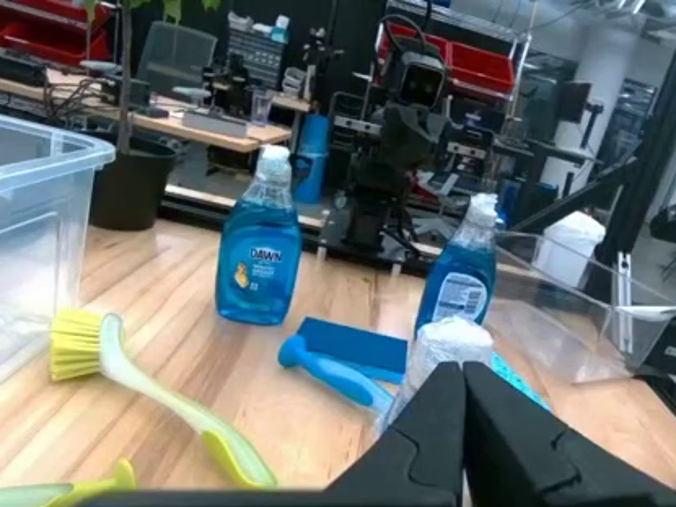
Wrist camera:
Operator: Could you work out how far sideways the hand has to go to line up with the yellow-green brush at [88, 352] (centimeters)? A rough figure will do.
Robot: left: 24 centimeters
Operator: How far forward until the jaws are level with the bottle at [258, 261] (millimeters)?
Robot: approx. 372 millimeters
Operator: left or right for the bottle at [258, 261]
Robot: left
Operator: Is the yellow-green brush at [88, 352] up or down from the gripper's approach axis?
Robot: down
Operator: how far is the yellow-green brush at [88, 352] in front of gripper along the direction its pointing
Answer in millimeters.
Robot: approx. 229 millimeters
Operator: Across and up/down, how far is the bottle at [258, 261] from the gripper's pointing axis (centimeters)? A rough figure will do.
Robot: left: 16 centimeters, down: 8 centimeters
